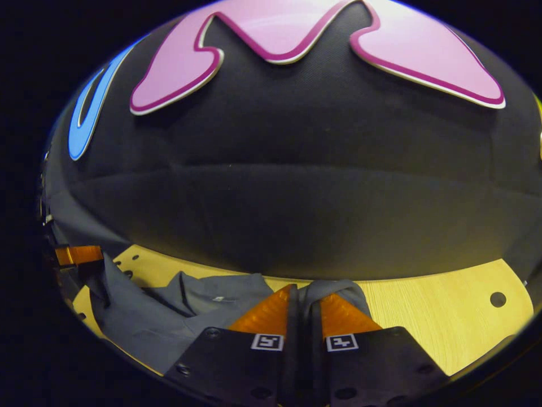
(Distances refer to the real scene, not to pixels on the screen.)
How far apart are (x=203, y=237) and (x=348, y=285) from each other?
0.666 ft

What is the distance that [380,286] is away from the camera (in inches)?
9.53

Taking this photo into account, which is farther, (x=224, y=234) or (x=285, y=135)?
(x=224, y=234)

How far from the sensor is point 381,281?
0.251 metres

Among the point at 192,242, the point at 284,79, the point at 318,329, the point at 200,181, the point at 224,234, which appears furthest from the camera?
the point at 192,242

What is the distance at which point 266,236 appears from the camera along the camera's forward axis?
0.209 meters

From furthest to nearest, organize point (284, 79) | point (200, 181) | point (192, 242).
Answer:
point (192, 242)
point (200, 181)
point (284, 79)

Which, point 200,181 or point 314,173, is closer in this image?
point 314,173

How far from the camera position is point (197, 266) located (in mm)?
356

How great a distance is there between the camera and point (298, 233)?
0.193 meters

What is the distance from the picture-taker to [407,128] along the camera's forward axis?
3.74 inches

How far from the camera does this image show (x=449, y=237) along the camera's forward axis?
0.469 ft

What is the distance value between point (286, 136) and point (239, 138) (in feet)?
0.127

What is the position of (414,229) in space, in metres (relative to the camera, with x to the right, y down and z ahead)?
(0.155, 0.032, 0.151)

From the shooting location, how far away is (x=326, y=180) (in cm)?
14.3

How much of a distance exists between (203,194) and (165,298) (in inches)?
10.22

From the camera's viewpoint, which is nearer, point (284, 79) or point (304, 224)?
point (284, 79)

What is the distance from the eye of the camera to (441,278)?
20.3 cm

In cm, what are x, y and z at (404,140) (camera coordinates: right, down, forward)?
(9.7, -5.6, 10.2)

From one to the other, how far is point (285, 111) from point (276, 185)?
0.235 feet

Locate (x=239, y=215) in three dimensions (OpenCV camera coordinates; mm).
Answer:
(-34, 14, 195)

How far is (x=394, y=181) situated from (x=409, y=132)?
5.0 cm

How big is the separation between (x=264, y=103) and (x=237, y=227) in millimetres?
152
